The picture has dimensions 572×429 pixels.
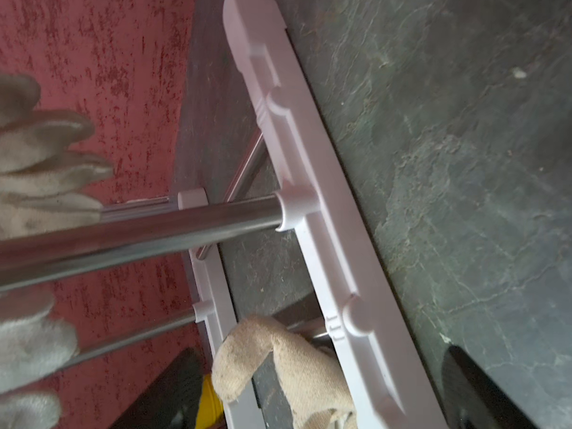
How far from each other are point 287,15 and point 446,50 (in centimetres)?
16.8

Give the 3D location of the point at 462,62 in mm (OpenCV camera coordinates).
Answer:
(87, -70, 145)

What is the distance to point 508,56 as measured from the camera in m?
0.13

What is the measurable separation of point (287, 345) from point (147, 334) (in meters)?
0.34

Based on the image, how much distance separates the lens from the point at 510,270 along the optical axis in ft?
0.47

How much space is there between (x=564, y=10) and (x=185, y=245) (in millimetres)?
206

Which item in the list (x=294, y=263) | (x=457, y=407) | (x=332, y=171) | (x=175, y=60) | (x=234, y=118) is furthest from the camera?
(x=175, y=60)

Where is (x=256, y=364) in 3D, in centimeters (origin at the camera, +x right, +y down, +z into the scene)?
(-2.0, 10.2, 25.0)

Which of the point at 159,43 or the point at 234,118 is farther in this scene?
the point at 159,43

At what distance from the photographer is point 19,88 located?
0.22 meters

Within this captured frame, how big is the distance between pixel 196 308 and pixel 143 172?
0.47 meters

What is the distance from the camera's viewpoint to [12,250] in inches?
6.29

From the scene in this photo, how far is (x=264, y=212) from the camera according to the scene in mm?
212

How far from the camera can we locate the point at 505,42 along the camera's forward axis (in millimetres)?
126

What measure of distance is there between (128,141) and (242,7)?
22.91 inches

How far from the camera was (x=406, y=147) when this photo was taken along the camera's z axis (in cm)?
18.4

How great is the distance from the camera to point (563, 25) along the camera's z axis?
0.11 m

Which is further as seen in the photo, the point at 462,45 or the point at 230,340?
the point at 230,340

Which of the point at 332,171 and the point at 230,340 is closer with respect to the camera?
the point at 332,171

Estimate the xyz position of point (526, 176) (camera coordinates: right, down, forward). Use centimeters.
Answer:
(10.7, -1.6, 13.0)

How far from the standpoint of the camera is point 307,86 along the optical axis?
0.26m

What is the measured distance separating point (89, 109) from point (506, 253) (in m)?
0.72

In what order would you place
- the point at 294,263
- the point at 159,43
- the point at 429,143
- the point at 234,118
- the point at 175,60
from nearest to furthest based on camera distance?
the point at 429,143 → the point at 294,263 → the point at 234,118 → the point at 159,43 → the point at 175,60
